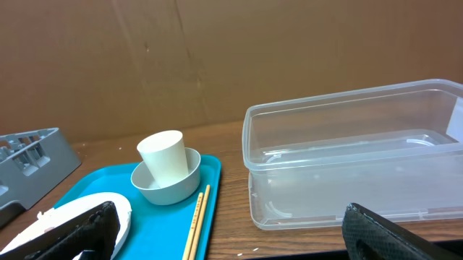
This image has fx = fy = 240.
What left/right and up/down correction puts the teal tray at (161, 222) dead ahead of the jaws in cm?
10.2 cm to the left; 20.2 cm down
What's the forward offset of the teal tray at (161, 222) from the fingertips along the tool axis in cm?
around 18.7 cm
